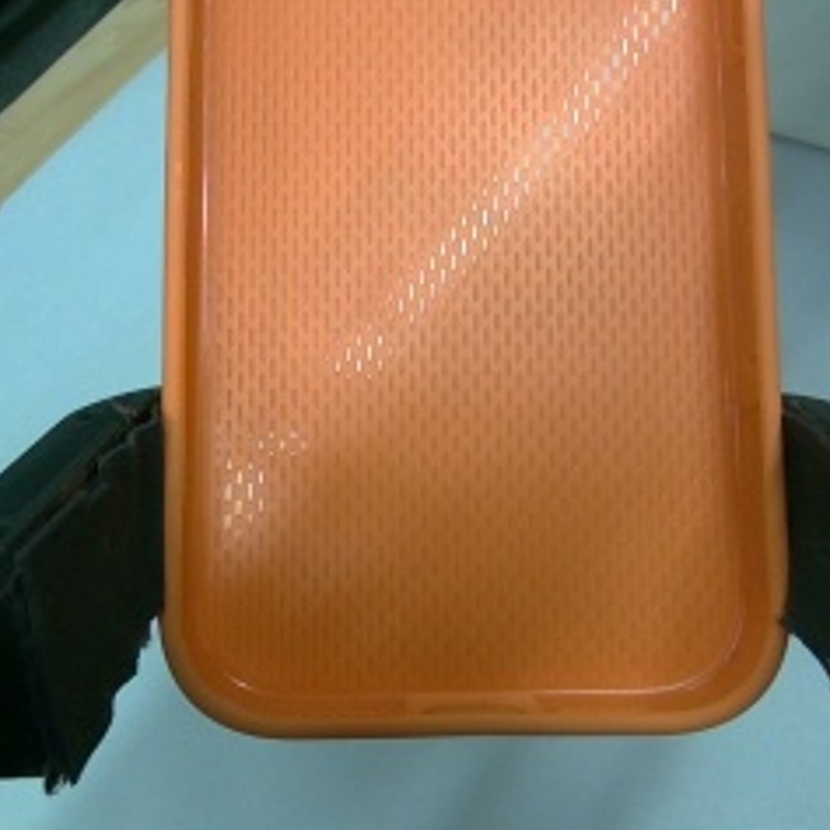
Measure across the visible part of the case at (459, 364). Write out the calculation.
Real size ≈ 7.0 cm
Edges: (166, 364), (775, 364)
Size in pixels = 775 - 166 = 609 px
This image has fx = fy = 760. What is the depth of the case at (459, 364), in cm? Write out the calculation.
Depth = focal length · real size / size in pixels = 760 · 7.0 / 609 = 8.7 cm
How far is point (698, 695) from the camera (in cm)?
8.7
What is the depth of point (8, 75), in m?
1.631
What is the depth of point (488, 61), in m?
0.097
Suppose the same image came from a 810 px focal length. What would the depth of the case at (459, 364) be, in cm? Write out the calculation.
Depth = focal length · real size / size in pixels = 810 · 7.0 / 609 = 9.3 cm
